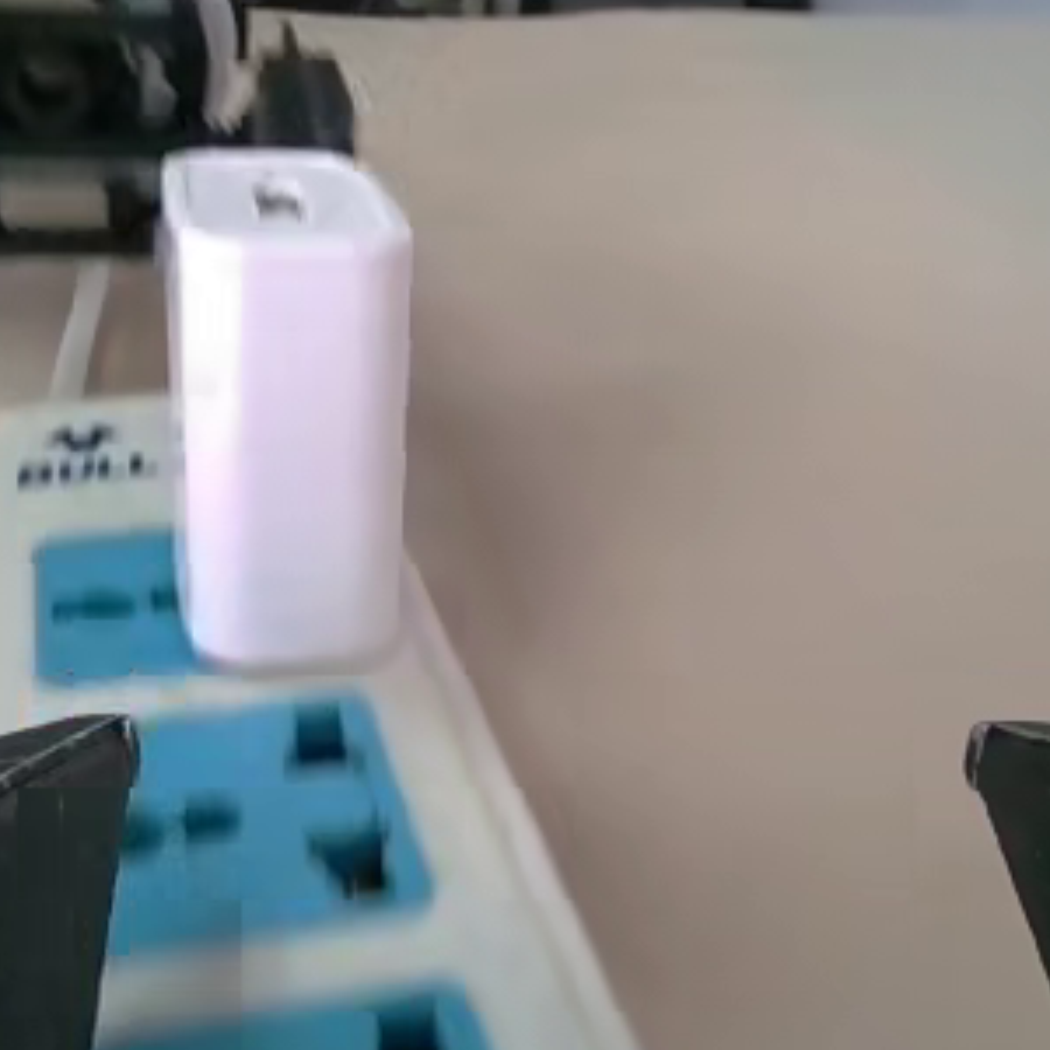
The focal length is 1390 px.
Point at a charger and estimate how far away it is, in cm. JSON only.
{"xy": [285, 411], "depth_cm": 14.9}
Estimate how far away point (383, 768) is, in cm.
15.0
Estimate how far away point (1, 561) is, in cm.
18.4
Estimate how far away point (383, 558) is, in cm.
16.2
